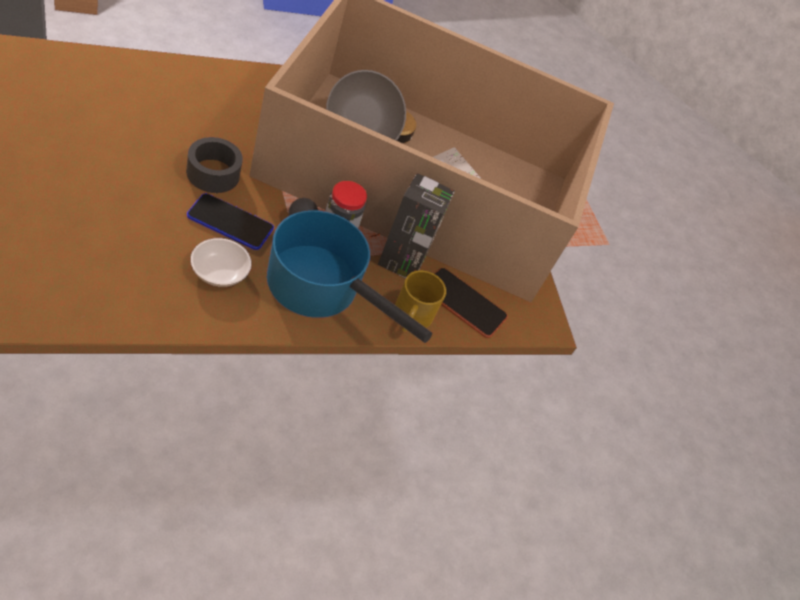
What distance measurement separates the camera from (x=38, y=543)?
80.51 inches

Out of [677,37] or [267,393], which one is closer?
[267,393]

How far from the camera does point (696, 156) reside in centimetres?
371.0

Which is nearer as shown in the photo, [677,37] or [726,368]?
[726,368]

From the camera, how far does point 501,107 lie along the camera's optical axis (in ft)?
6.044

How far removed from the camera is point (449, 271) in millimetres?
1652

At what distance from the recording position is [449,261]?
5.457ft

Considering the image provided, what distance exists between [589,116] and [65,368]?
152.0 cm

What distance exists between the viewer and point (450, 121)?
1910 mm

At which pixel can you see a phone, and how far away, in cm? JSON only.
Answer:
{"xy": [230, 221], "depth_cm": 158.4}

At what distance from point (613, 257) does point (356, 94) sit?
1681mm

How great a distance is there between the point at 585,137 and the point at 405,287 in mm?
595

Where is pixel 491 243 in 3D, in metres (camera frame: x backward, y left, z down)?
(-1.595, -0.169, -0.105)

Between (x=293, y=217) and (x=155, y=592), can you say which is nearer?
(x=293, y=217)

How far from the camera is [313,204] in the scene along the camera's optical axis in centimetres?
160.2

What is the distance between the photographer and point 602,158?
352.8 cm

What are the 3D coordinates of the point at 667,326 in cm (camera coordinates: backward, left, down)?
(-303.8, -94.3, 9.3)

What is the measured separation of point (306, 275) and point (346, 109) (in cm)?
41.1

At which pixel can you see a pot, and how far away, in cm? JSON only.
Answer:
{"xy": [329, 262], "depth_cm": 159.2}
